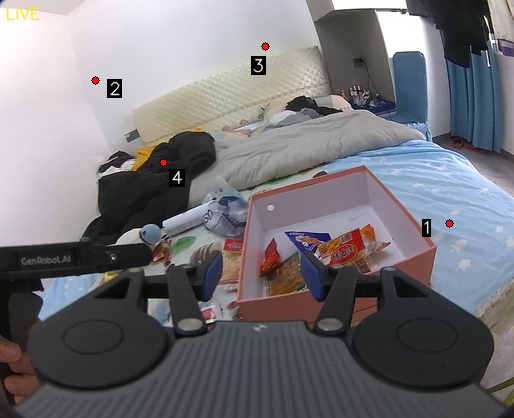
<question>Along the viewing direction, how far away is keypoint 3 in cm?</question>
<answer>181.6 cm</answer>
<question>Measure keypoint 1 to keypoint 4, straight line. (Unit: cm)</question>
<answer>107.3 cm</answer>
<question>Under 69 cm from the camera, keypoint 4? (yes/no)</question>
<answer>no</answer>
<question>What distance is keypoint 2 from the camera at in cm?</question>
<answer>177.6 cm</answer>
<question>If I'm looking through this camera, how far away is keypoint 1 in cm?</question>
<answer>42.7 cm</answer>
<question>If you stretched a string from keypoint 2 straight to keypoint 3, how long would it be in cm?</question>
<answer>174.2 cm</answer>
